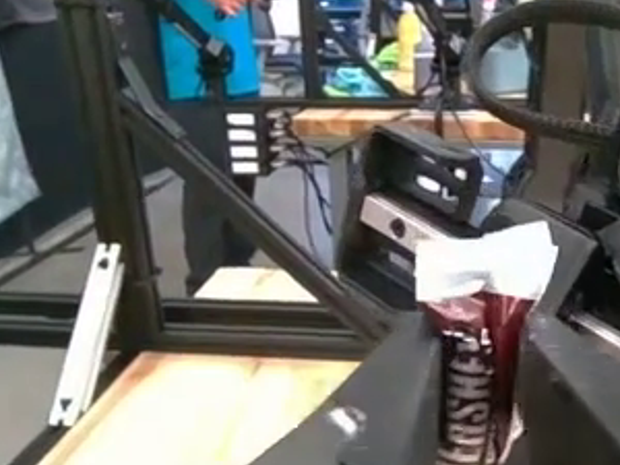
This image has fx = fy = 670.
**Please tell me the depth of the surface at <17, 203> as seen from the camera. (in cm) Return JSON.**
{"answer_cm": 321.6}

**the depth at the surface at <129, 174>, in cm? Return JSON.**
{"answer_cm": 59.2}

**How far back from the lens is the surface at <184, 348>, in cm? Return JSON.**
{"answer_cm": 64.0}

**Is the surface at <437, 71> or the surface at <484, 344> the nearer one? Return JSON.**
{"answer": "surface at <484, 344>"}

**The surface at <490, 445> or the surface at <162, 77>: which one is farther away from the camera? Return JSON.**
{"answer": "surface at <162, 77>"}

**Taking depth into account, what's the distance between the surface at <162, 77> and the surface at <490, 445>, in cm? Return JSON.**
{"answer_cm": 191.2}

